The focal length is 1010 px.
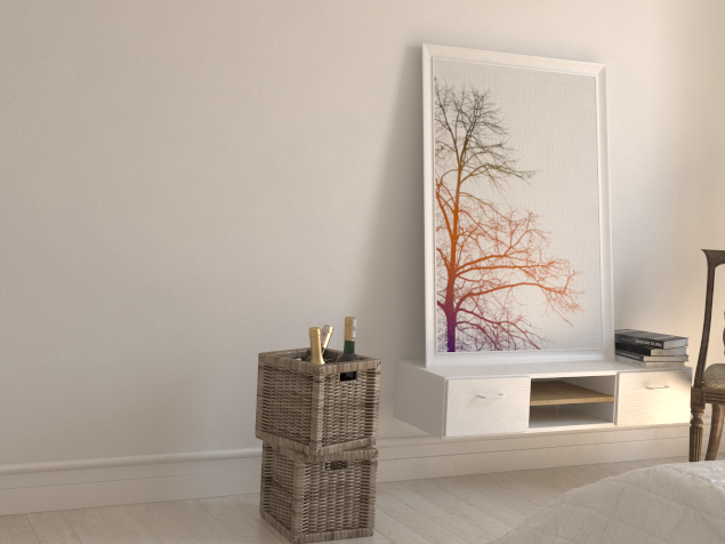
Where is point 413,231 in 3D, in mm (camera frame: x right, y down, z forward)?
(188, -151, 3738)

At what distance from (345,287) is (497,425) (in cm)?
71

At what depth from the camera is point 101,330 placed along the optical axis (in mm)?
3222

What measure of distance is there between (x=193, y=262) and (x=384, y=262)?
729mm

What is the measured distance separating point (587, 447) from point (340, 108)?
174 centimetres

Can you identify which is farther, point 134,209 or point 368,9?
point 368,9

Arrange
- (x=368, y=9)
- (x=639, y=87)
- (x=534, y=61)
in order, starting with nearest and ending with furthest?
(x=368, y=9), (x=534, y=61), (x=639, y=87)

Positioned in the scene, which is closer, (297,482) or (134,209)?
(297,482)

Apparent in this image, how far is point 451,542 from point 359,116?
147 centimetres

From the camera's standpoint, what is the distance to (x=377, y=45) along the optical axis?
11.8 feet

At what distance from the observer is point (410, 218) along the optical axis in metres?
3.72

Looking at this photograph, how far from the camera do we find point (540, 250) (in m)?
3.88

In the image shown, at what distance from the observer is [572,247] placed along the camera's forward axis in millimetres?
3953

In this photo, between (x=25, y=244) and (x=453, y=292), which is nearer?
(x=25, y=244)

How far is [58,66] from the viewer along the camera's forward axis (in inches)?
121

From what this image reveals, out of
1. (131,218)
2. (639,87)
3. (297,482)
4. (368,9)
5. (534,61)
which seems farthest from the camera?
(639,87)

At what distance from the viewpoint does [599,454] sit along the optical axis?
4.23 m

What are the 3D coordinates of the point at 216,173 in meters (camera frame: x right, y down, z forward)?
(-0.49, -0.33, 3.35)

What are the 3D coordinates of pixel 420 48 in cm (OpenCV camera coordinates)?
(21, -82, 368)

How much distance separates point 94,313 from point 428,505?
4.29 ft

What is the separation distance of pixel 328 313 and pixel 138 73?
1073 millimetres

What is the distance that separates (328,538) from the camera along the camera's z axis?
310 cm

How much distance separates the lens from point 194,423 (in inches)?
134
